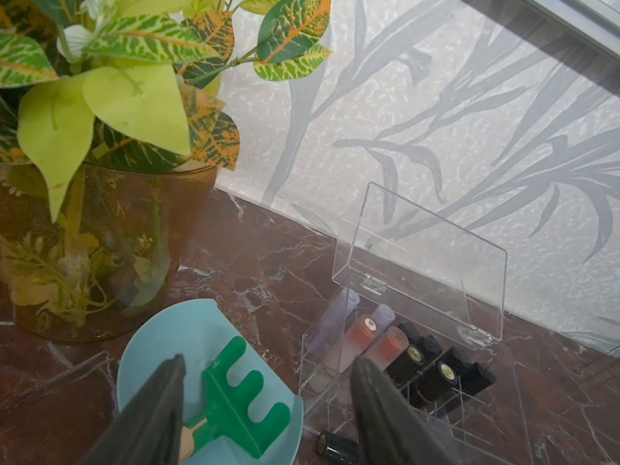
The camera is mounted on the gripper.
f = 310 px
**Question:** How should I move, left or right, to get my gripper in line with the green rake seen at (236, 392)? Tell me briefly.
**Answer:** Easy: left.

**Question:** Determine the axial distance between the fingertips and the green rake seen at (236, 392). Measure in mm. No need to be exact. Tell me briefly.
**Answer:** Around 93 mm to go.

**Question:** How far left or right should I steer the arm to line up with the pink lipsticks seen at (364, 330) in mm? No need to be exact. Answer in a sentence.
**Answer:** It's 81 mm to the right.

**Question:** For pointing straight at the green rake seen at (236, 392), is the needed shift up or down in the camera frame? Tell me briefly.
**Answer:** Down, in the image.

